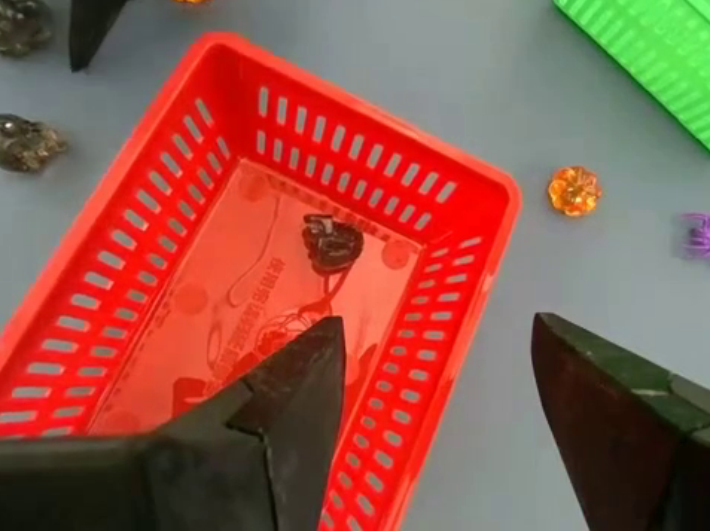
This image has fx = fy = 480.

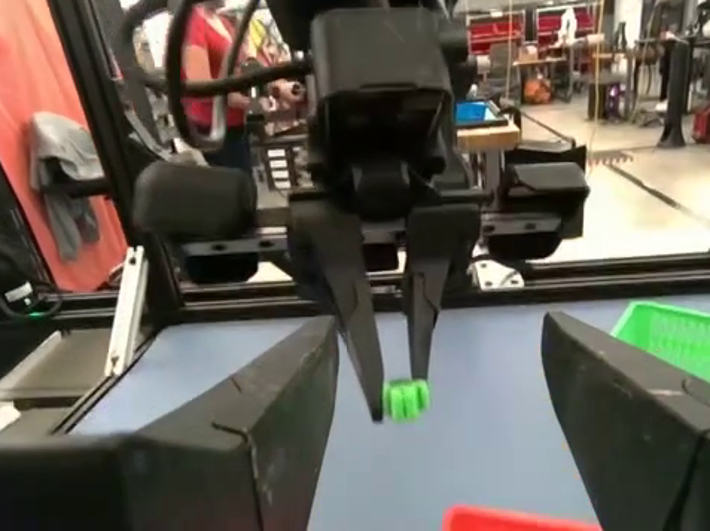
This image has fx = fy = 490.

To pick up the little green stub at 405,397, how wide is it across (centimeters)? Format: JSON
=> {"estimate_cm": 1.6}
